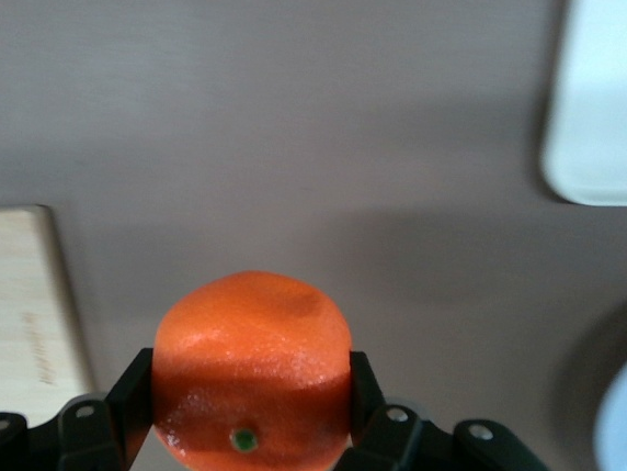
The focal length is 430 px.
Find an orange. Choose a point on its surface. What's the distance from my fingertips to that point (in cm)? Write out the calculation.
Where the fingertips would meet: pixel (252, 383), depth ≈ 16.4 cm
Orange: pixel (250, 360), depth ≈ 12.7 cm
Ahead = object depth - fingertip depth = 12.7 - 16.4 = -3.7 cm
Right of the fingertips ≈ 0.2 cm
Down from the fingertips ≈ -2.1 cm
Straight-line distance = √(ahead² + right² + down²) = √((-3.7)² + 0.2² + (-2.1)²) = 4.3 cm
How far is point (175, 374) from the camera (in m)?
0.13
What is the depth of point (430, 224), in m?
0.30
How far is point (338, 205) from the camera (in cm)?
30.1
